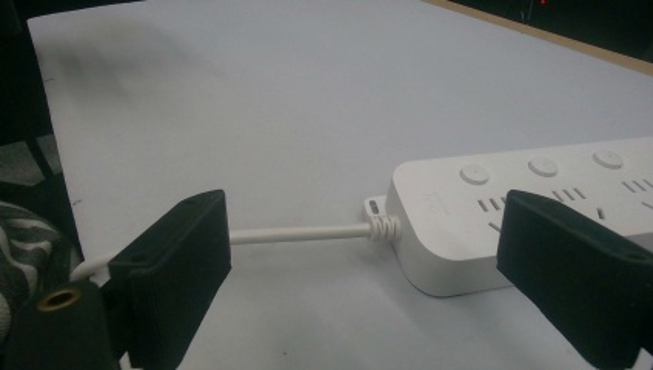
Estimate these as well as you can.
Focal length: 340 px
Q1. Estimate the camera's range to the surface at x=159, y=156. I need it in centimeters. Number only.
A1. 23.7

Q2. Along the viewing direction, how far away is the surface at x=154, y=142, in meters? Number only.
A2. 0.249

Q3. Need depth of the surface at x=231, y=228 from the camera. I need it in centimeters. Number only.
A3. 19.1

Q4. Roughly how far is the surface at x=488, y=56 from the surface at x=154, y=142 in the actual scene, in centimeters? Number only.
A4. 35.1

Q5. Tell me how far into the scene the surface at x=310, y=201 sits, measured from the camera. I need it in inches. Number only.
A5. 8.2

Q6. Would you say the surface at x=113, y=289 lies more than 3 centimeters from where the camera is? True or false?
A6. true

